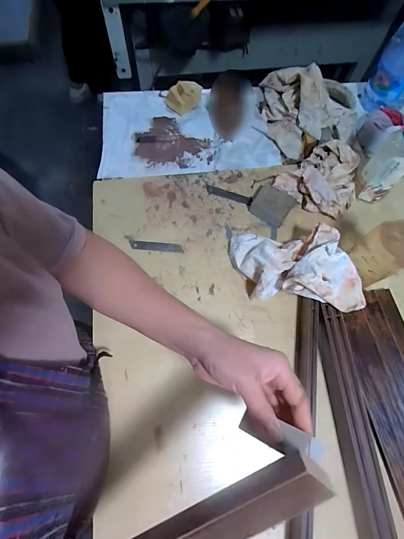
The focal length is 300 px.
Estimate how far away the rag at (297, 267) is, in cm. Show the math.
Endpoints: (233, 267), (356, 267)
Real span ~ 20.5 cm
Apparent span = 356 - 233 = 123 px
Distance from the camera = focal length * real span / apparent span = 300 * 20.5 / 123 = 50.0 cm
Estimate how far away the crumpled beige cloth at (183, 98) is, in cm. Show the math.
Endpoints: (195, 82), (174, 112)
Real span ~ 8.3 cm
Apparent span = sqrt((195 - 174)**2 + (112 - 82)**2) = 37 px
Distance from the camera = focal length * real span / apparent span = 300 * 8.3 / 37 = 67.3 cm
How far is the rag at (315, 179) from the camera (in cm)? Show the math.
Endpoints: (301, 207), (356, 152)
Real span ~ 15.3 cm
Apparent span = sqrt((356 - 301)**2 + (207 - 152)**2) = 78 px
Distance from the camera = focal length * real span / apparent span = 300 * 15.3 / 78 = 58.8 cm
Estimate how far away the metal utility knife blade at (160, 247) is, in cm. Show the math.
Endpoints: (129, 244), (183, 249)
Real span ~ 9.9 cm
Apparent span = sqrt((183 - 129)**2 + (249 - 244)**2) = 54 px
Distance from the camera = focal length * real span / apparent span = 300 * 9.9 / 54 = 55.0 cm
